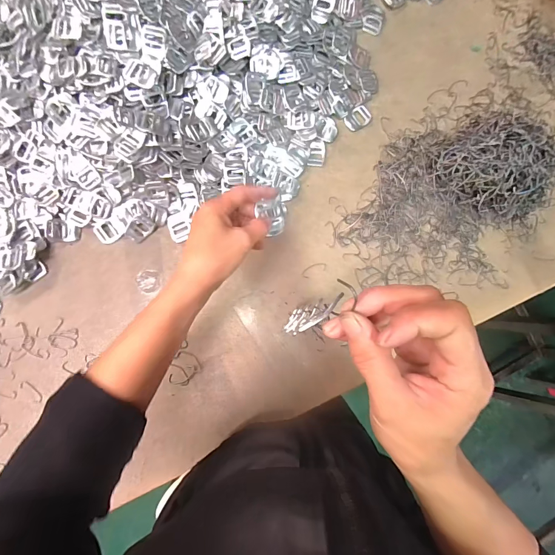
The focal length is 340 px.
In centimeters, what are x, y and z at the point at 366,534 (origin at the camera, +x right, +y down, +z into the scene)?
(4.7, 13.7, 17.5)

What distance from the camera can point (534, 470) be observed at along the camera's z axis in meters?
1.284

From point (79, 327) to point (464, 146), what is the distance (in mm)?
568

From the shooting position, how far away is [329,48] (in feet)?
1.679

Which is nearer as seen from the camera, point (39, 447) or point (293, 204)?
point (39, 447)

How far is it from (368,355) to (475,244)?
1.367 feet

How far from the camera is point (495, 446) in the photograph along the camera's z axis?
125.7 centimetres

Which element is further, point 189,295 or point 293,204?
point 293,204

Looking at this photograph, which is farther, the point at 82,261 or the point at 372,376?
the point at 82,261

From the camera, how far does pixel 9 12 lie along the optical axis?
447mm

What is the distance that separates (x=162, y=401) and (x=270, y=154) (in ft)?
1.201

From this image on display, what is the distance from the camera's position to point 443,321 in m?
0.160

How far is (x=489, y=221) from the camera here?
1.653 ft

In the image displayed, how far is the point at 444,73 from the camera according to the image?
0.534 meters

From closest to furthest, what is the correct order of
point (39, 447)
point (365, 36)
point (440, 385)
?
point (440, 385) < point (39, 447) < point (365, 36)

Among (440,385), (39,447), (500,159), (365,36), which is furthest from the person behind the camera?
(365,36)

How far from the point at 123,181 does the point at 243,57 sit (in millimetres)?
229

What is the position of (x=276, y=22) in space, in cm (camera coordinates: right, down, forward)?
(-0.1, -34.4, 47.3)

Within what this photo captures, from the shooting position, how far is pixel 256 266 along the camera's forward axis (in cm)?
47.8

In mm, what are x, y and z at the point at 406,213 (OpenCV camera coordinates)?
(188, -93, 498)

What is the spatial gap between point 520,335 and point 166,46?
4.785 ft

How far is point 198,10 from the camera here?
444 millimetres

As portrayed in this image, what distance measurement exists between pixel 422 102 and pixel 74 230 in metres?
0.539
